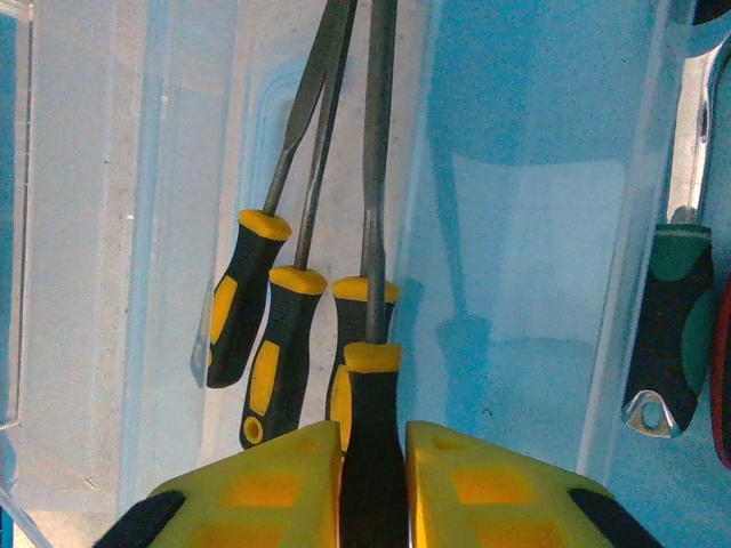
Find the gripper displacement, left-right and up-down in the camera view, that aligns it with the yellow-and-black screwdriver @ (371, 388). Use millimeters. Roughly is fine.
Shift it 0mm to the left and 14mm up.
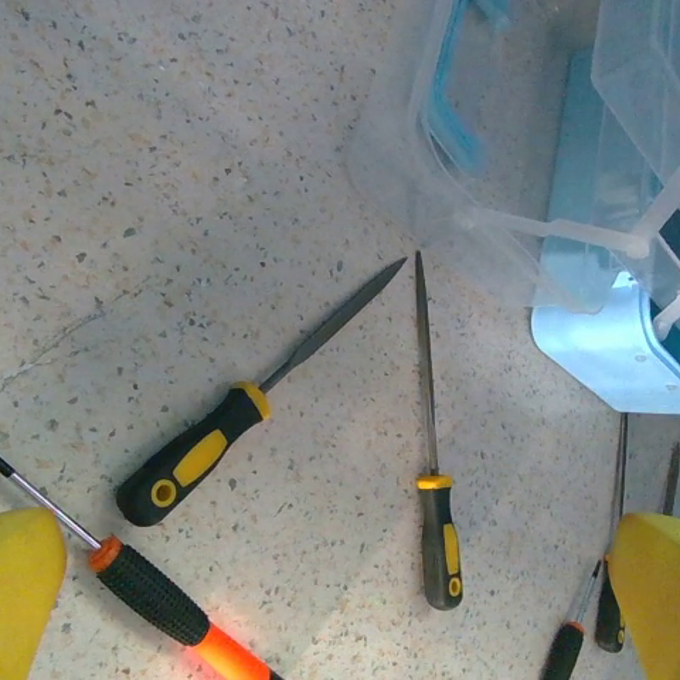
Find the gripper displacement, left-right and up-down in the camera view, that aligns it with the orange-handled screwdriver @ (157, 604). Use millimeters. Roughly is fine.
Shift it 55mm to the left and 77mm down.
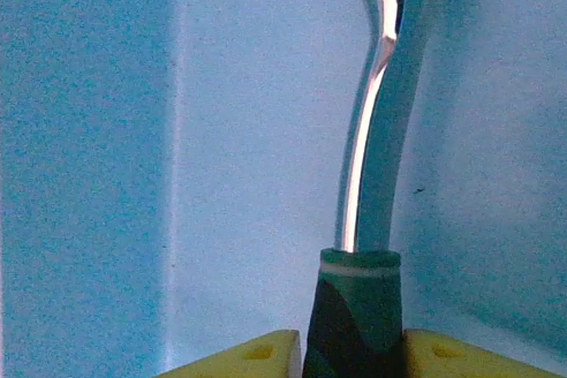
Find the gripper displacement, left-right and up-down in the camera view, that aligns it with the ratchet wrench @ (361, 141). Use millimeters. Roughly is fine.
Shift it 2mm to the right and 43mm up.
